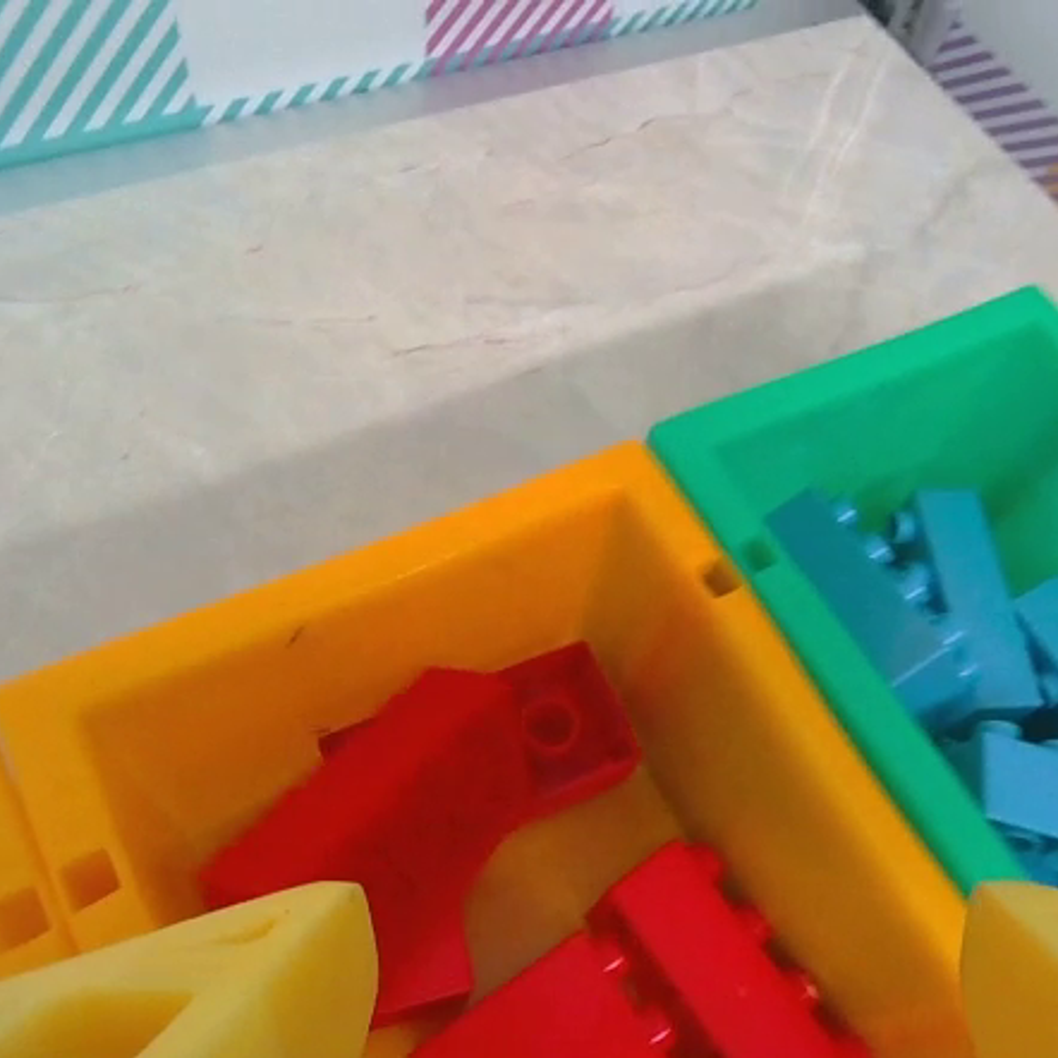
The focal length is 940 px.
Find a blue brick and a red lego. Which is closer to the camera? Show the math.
Blue brick: pixel (927, 669), depth ~ 21.1 cm
Red lego: pixel (556, 1054), depth ~ 17.0 cm
Compare the depths: 17.0 < 21.1
Closer: red lego
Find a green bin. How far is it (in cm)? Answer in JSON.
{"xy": [992, 400], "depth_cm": 24.1}
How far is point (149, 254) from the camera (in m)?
0.278
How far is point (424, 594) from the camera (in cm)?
17.0
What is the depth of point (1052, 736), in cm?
24.3
